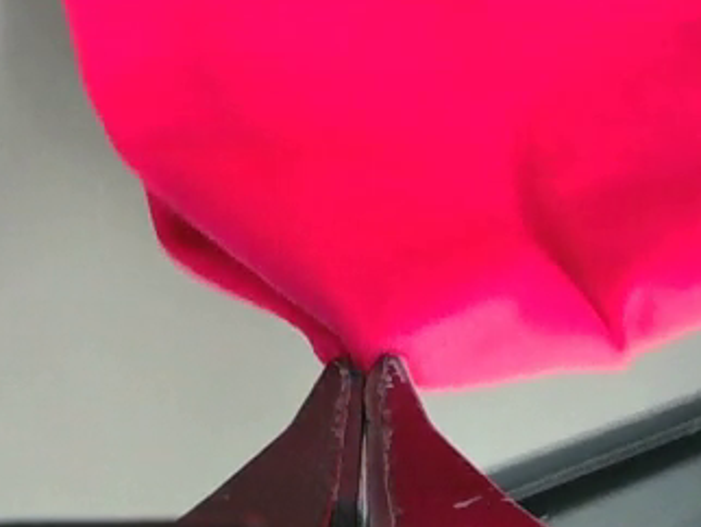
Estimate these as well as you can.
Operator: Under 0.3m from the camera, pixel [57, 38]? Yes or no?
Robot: yes
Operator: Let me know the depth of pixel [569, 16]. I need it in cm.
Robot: Depth: 23.3cm.
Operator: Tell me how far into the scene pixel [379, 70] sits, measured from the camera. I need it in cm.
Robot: 21.2cm or so.
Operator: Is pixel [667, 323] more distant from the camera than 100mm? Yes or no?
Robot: yes
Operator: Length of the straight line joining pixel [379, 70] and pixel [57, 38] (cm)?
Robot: The distance is about 7.6cm.
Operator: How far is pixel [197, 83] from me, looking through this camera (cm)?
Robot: Its depth is about 19.3cm.
